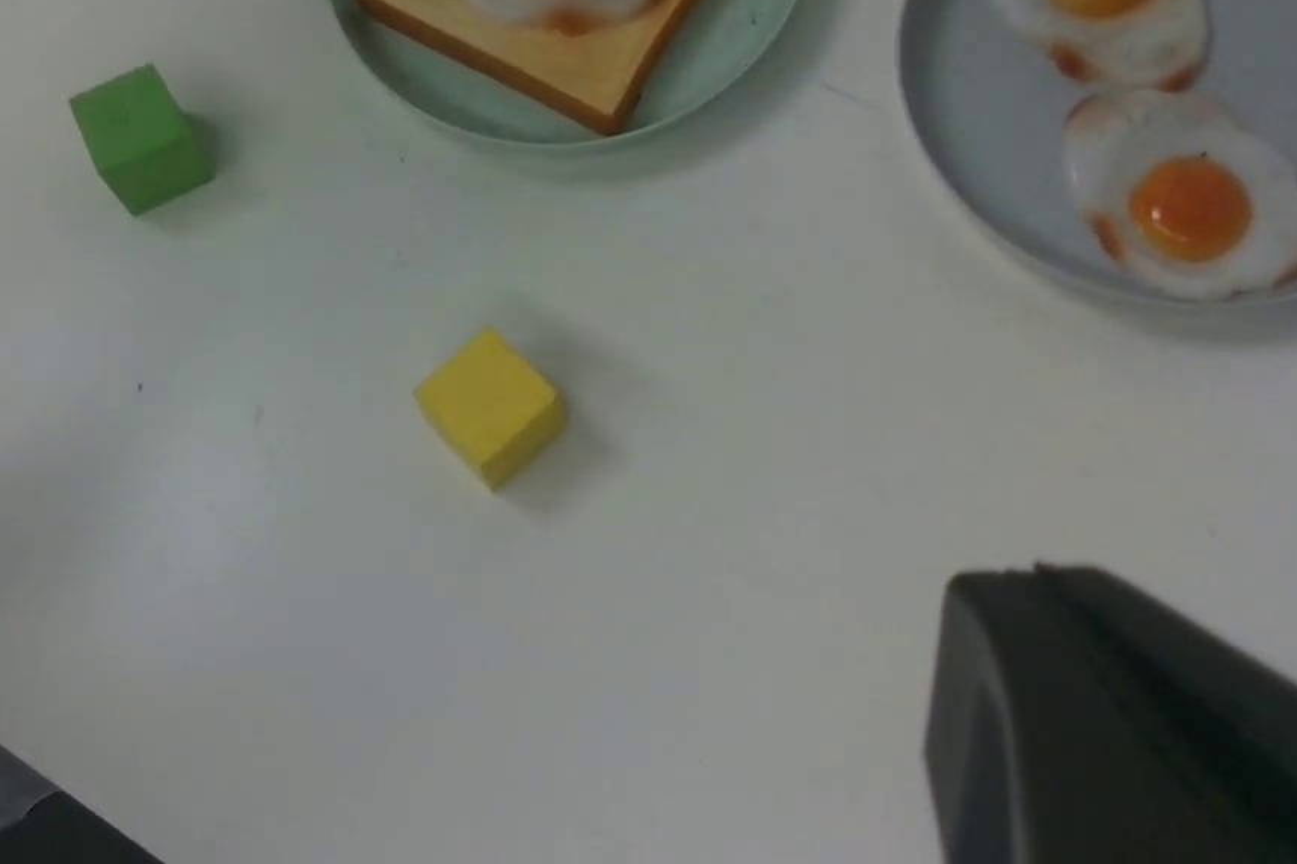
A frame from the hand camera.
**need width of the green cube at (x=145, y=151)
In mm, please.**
approximately 36 millimetres

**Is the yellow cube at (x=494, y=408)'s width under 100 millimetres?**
yes

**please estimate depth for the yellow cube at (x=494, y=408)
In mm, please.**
approximately 444 millimetres

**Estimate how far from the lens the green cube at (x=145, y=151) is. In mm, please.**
approximately 495 millimetres

